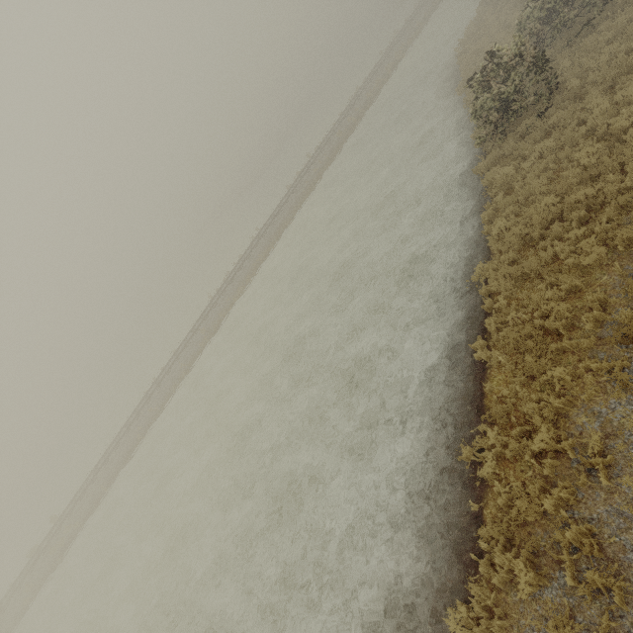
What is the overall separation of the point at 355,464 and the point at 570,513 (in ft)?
18.5

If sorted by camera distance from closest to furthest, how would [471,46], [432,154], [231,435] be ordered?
[231,435] < [432,154] < [471,46]

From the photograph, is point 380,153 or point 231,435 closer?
point 231,435

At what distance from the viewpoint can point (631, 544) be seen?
16.5 ft

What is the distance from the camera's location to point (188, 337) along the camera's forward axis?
2991 centimetres

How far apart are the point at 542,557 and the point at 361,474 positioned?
4885mm

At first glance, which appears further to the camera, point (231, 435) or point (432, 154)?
point (432, 154)

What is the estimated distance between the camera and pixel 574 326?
7.55 m

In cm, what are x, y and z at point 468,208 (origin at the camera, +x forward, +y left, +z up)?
(1291, -619, 442)

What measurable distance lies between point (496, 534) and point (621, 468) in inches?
98.9

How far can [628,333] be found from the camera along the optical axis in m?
6.23

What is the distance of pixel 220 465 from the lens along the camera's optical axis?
15.9m

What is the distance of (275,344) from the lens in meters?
18.8

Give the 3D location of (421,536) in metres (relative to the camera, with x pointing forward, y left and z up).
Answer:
(7.48, -2.49, -5.20)

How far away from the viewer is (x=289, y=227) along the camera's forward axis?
98.0 feet

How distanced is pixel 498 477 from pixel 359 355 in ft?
21.8

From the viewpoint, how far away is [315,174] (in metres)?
31.7

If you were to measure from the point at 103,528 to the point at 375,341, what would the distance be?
24183 mm

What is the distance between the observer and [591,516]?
550cm

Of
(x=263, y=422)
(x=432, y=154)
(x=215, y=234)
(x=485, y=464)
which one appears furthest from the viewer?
(x=215, y=234)

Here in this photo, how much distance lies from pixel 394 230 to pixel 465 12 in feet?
90.4

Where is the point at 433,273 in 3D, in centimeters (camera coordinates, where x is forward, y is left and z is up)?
(1233, -457, 168)

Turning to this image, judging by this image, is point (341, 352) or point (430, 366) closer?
point (430, 366)
